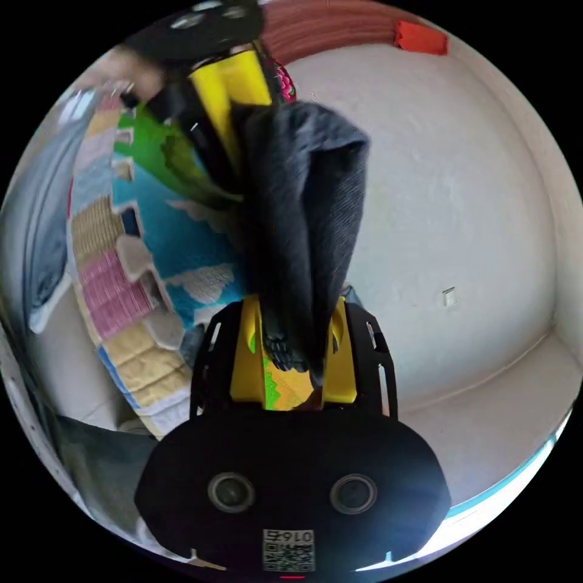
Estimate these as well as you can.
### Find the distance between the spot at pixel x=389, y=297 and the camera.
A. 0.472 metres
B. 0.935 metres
B

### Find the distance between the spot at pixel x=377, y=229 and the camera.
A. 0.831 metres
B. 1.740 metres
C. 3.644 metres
A

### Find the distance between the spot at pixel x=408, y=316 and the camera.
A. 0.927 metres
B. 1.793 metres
A

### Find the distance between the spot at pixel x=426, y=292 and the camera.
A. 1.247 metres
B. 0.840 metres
B

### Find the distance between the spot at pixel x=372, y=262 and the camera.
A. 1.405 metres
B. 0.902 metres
B

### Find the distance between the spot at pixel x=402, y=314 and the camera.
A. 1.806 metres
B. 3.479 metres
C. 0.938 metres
C

